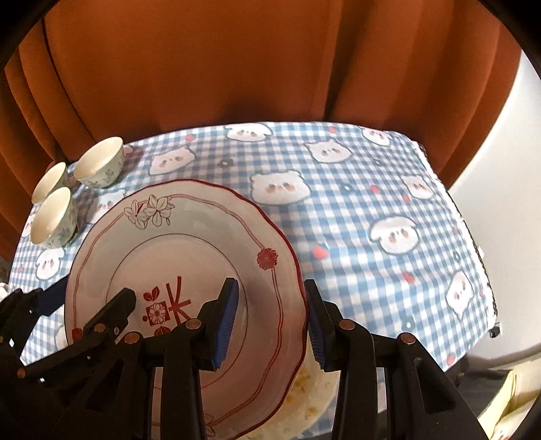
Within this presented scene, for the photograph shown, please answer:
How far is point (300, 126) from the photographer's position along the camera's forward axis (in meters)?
0.439

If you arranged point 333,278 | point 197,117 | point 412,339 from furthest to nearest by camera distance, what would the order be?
point 197,117
point 333,278
point 412,339

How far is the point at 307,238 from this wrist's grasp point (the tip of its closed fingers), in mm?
177

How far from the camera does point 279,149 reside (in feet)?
1.331

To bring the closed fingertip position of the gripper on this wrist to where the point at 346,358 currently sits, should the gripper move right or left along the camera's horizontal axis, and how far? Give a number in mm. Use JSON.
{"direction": "right", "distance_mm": 27}

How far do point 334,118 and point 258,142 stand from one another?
0.222 metres

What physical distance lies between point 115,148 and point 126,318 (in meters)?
0.393

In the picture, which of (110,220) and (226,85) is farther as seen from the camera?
(226,85)

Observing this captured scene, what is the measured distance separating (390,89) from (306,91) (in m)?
0.237

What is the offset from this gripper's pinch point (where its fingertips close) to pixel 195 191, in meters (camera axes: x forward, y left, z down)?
(0.004, 0.051, -0.064)

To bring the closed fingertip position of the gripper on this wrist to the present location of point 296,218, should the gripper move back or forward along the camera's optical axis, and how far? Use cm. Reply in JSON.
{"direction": "forward", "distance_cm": 18.7}

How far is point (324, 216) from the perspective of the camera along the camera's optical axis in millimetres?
322

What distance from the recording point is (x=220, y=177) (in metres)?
0.354

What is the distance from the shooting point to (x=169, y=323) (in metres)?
0.117

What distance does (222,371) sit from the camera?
0.103 meters

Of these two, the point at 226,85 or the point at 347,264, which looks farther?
the point at 226,85

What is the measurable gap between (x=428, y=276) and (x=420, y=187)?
23.3cm

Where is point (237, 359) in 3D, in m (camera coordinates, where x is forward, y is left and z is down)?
(0.104, 0.018, 0.074)

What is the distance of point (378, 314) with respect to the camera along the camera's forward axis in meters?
0.241

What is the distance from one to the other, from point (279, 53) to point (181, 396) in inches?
18.80

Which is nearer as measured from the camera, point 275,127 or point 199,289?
point 199,289

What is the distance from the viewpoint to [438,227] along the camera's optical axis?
1.083ft

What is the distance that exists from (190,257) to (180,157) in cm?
32.6

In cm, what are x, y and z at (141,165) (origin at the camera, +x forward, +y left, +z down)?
(36.7, 27.2, -14.2)

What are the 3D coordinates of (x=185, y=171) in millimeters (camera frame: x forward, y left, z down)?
(358, 158, -113)

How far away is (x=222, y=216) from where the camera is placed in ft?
0.422

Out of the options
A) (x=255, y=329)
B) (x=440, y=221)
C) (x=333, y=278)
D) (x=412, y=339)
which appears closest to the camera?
(x=412, y=339)
